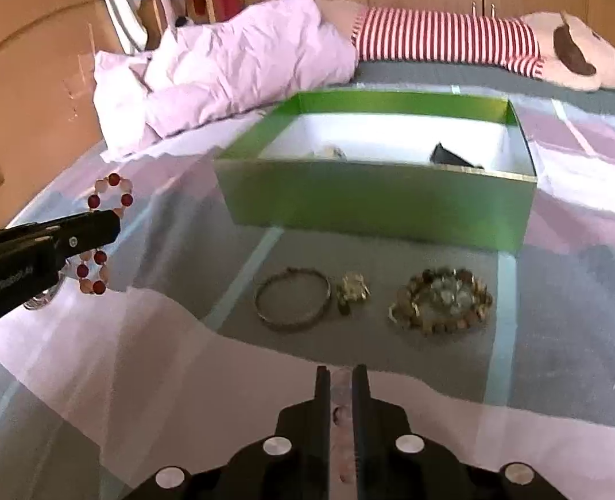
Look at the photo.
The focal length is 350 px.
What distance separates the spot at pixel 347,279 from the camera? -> 9.9 in
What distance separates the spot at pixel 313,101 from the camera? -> 17.3 in
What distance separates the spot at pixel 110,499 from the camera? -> 6.2 in
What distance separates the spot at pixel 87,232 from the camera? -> 6.0 in
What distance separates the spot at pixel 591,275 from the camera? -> 8.5 in
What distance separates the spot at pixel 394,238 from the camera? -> 11.5 in
